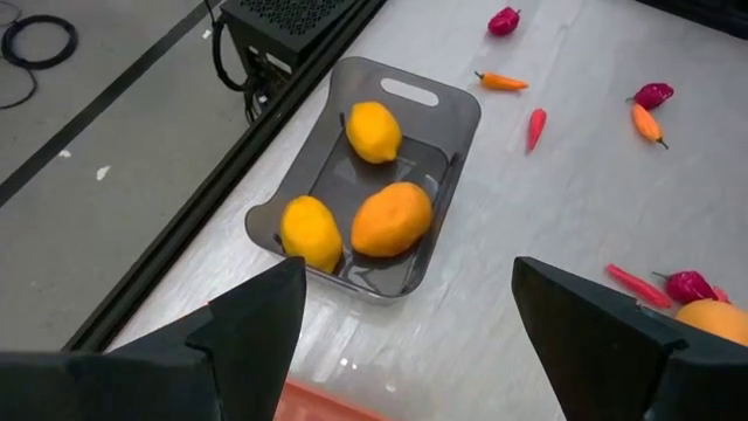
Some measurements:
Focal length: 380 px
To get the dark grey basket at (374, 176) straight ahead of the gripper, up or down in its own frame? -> You'd move down.
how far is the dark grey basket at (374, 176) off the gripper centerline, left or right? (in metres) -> Approximately 0.014 meters to the left.
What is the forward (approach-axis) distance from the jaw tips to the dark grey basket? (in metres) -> 0.280 meters ahead.
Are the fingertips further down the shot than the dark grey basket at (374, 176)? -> Yes.
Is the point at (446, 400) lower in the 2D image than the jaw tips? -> Yes.
